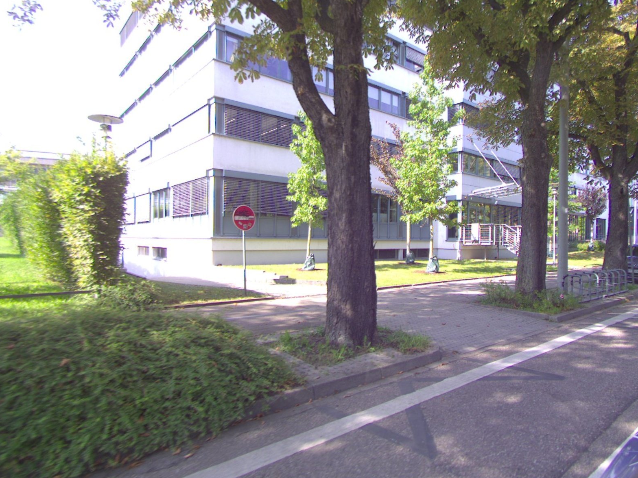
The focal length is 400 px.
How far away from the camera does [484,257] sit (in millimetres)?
27809

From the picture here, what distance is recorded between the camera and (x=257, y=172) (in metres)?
18.4

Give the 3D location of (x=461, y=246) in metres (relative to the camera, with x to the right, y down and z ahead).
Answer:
(9.16, 0.49, 25.94)

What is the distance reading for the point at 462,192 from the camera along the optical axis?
25908 millimetres

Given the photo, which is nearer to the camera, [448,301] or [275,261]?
[448,301]

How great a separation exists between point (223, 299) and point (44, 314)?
327cm

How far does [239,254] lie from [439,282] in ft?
29.1

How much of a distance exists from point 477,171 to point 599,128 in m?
15.2

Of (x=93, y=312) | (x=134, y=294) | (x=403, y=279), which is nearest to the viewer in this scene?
(x=93, y=312)

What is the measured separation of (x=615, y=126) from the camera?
503 inches

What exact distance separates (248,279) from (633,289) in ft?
40.7

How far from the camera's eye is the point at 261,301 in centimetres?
901

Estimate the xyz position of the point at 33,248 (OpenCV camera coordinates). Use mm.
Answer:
(-7874, 257, 11233)

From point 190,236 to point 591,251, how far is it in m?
30.1

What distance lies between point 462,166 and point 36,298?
79.1ft

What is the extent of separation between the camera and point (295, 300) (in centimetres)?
936

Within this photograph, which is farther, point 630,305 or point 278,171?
point 278,171

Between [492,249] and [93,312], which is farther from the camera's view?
[492,249]

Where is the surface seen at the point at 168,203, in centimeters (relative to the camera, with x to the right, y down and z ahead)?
(-799, -185, 2155)

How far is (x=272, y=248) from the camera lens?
1909cm

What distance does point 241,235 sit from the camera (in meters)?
18.2

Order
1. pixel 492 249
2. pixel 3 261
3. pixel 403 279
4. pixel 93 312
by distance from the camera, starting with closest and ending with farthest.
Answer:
pixel 93 312 → pixel 403 279 → pixel 3 261 → pixel 492 249

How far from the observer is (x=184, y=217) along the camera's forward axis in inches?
790
